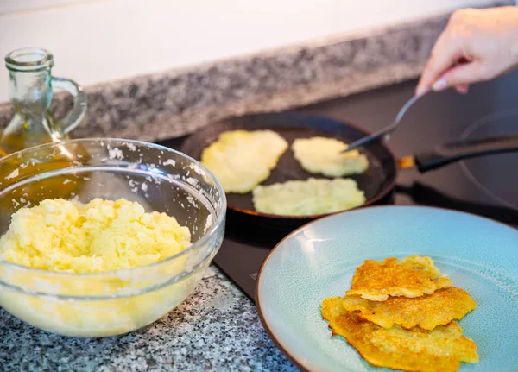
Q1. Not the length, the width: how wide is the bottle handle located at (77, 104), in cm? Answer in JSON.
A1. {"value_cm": 3.7}

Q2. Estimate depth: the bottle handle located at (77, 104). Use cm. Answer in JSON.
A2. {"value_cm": 93.5}

